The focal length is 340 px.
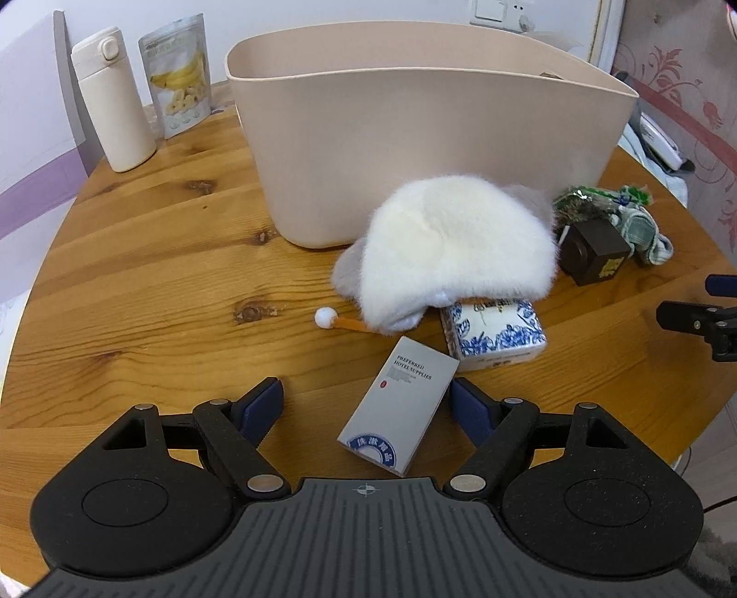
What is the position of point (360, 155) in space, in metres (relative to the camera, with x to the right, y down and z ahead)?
(-0.003, -0.072, 0.159)

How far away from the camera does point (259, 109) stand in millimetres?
133

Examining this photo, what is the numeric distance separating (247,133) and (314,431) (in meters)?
0.15

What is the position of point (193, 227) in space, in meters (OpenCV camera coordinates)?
(-0.138, -0.059, 0.245)

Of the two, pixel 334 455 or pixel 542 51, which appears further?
pixel 542 51

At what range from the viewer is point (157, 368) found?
0.17m

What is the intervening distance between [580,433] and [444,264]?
8.7 centimetres

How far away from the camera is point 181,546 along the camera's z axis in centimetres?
4.0

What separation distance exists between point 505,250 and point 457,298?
1.12 inches

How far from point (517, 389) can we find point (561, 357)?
0.04m

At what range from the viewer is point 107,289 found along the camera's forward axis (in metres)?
0.21

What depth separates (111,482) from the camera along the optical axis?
0.164ft

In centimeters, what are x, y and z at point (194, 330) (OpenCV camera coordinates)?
(-10.4, 1.7, 18.8)

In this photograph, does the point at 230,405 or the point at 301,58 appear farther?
the point at 301,58

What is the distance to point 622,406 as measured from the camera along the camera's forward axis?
151 mm

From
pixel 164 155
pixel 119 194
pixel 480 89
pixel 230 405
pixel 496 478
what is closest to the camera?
pixel 496 478

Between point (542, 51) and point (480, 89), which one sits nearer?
point (480, 89)

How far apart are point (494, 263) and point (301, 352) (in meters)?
0.11

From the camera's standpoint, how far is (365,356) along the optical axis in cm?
17.8

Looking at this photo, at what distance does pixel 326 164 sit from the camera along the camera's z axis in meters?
0.16

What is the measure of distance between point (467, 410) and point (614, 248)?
16.0 cm

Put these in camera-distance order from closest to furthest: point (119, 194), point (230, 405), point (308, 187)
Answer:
1. point (230, 405)
2. point (308, 187)
3. point (119, 194)

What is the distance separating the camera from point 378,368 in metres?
0.17
